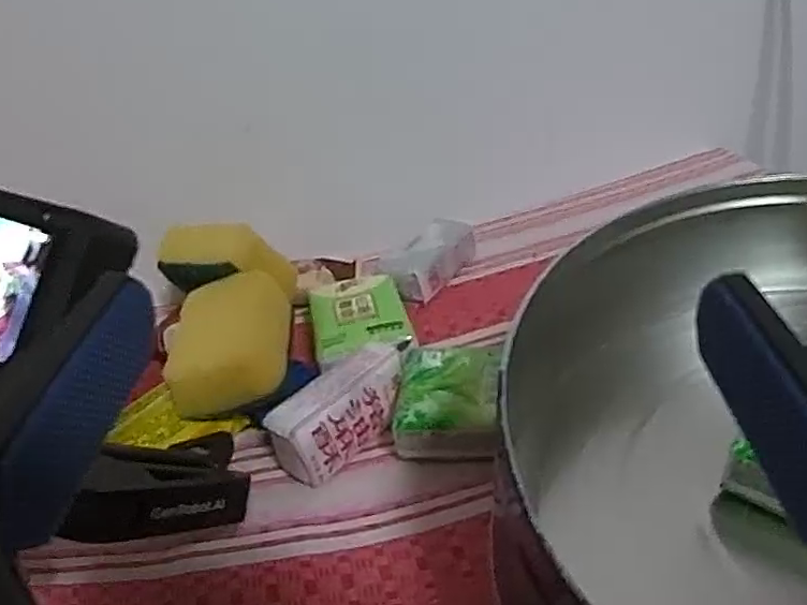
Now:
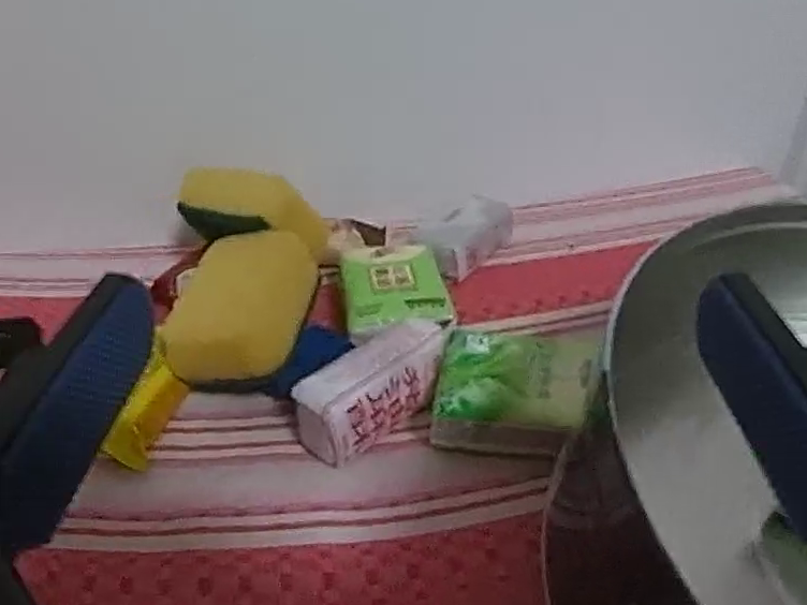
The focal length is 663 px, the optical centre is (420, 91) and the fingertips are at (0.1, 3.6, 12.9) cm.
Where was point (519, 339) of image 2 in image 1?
[472, 350]
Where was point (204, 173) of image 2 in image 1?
[180, 230]
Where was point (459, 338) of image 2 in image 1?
[416, 356]
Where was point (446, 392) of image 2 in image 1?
[403, 406]
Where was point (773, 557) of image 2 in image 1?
[724, 533]
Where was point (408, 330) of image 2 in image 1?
[365, 354]
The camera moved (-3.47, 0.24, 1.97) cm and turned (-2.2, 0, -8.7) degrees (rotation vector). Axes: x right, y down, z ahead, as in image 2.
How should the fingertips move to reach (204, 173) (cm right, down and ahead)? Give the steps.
Same point in image 1: (180, 230)
Lens distortion: too large to triangulate
Depth ≈ 32.2 cm
Right of the camera ≈ -10.9 cm
Down from the camera ≈ 4.2 cm
Offset = (right, down, depth) - fingertips = (-10.9, 4.2, 32.2) - (0.1, 3.6, 12.9) = (-11.0, 0.6, 19.3) cm
Between the fingers? no
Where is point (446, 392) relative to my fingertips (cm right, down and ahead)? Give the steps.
Same point in image 1: (403, 406)
Lens distortion: too large to triangulate
Depth ≈ 22.9 cm
Right of the camera ≈ 1.0 cm
Down from the camera ≈ 11.2 cm
Offset = (right, down, depth) - fingertips = (1.0, 11.2, 22.9) - (0.1, 3.6, 12.9) = (0.9, 7.6, 10.0) cm
Between the fingers? no
